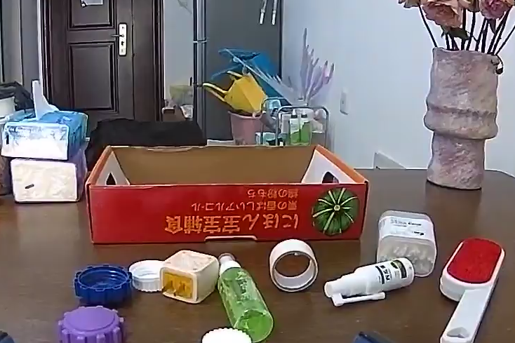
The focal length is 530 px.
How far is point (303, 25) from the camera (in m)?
2.698
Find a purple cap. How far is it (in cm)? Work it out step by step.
Pixel: (91, 329)
Endpoints: (58, 332), (123, 329)
Size in pixels = √((123 − 58)² + (332 − 329)²) = 65 px
Actual size ≈ 5.0 cm
Depth = focal length × actual size / size in pixels = 530 × 5.0 / 65 = 40.8 cm
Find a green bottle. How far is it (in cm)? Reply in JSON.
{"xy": [248, 313], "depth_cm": 39.8}
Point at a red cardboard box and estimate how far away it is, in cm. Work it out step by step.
Pixel: (142, 193)
Endpoints: (88, 195), (367, 193)
Size in pixels = √((367 − 88)² + (195 − 193)²) = 279 px
Actual size ≈ 32.0 cm
Depth = focal length × actual size / size in pixels = 530 × 32.0 / 279 = 60.8 cm
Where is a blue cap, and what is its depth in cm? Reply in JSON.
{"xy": [99, 285], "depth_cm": 48.1}
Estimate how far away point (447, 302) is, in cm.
45.0
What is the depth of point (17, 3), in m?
4.000
